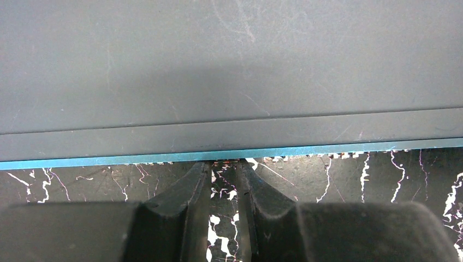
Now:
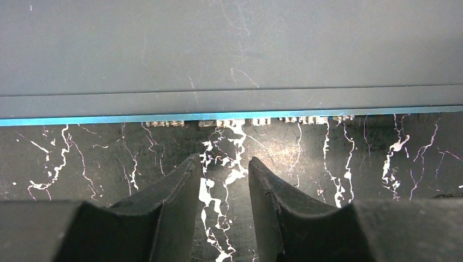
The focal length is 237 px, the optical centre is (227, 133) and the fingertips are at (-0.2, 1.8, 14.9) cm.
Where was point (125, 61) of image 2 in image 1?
[86, 87]
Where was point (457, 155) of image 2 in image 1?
out of view
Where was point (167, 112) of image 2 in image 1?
[147, 152]
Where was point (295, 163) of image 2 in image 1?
[322, 196]
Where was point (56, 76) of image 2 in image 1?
[4, 110]
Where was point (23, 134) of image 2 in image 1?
out of view
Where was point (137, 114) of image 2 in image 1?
[109, 156]
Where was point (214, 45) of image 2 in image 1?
[204, 58]
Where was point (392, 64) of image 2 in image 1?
out of view
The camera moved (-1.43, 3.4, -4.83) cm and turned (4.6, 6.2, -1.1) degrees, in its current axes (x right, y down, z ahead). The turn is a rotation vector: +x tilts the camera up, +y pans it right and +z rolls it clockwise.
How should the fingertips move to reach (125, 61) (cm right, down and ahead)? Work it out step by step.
In image 1: (86, 87)
Lens distortion: small
Corrected for the turn = (86, 87) rotated by (-4.6, -6.2, 1.1) degrees = (52, 101)
Disparity in x = 52 − 125 = -73 px
Pixels from centre = 52 − 227 = -175 px
Depth = (focal length × move right − pixels from centre × move ahead) / disparity = (237 × (-1.43) − (-175) × (-4.83)) / (-73) = (-338.91 − 845.25) / (-73) = -1184.16 / (-73) = 16.2 cm
Right of the camera = (x − centre x) × depth / focal length = (125 − 227) × 16.2 / 237 = -7.0 cm
Down from the camera = (y − centre y) × depth / focal length = (61 − 133) × 16.2 / 237 = -4.9 cm
From the fingertips = (right, down, depth) − fingertips = (-7.0, -4.9, 16.2) − (-0.2, 1.8, 14.9) = (-6.8, -6.7, 1.3) cm
Between the fingers? no
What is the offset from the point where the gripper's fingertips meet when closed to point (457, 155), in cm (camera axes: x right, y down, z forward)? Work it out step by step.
In image 1: out of view, so can't triangulate
Estimated depth ≈ 23.7 cm
Right of the camera ≈ 23.4 cm
Down from the camera ≈ 2.3 cm
From the fingertips = (right, down, depth) − fingertips = (23.4, 2.3, 23.7) − (-0.2, 1.8, 14.9) = (23.6, 0.5, 8.8) cm
Between the fingers? no
